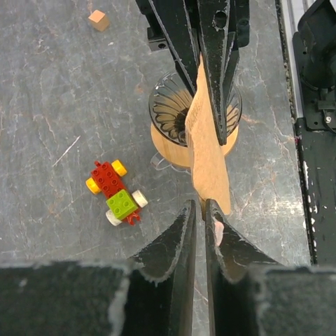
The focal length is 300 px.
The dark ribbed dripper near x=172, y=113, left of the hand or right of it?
Left
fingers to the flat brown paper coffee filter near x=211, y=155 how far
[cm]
3.0 cm
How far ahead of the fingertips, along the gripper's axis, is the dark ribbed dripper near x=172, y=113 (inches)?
8.9 in
